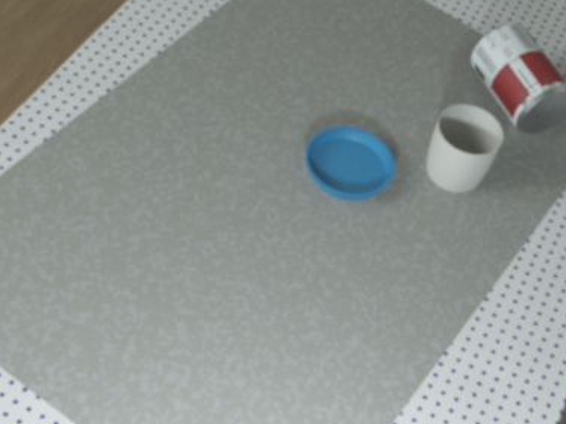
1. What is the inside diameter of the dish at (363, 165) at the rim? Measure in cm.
~8.9 cm
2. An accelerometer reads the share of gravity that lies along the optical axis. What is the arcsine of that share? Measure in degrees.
~52°
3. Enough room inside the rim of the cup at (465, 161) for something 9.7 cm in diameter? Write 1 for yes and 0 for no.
0
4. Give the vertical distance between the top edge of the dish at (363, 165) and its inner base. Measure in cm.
~1.2 cm
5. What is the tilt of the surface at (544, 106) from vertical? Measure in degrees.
~1°
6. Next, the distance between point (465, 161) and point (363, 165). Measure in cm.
~11.0 cm
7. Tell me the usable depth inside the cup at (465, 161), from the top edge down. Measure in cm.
~5.7 cm
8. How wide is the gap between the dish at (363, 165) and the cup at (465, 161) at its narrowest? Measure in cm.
~3.7 cm
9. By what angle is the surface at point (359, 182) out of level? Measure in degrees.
~0°
